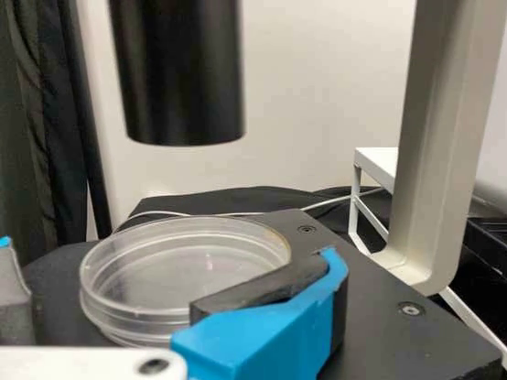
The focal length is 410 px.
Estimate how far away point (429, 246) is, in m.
0.220
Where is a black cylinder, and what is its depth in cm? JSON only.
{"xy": [178, 82], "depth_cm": 12.7}
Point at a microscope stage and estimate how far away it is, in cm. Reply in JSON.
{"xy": [393, 352], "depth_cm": 15.2}
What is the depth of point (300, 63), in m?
0.810
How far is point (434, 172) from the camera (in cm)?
20.9
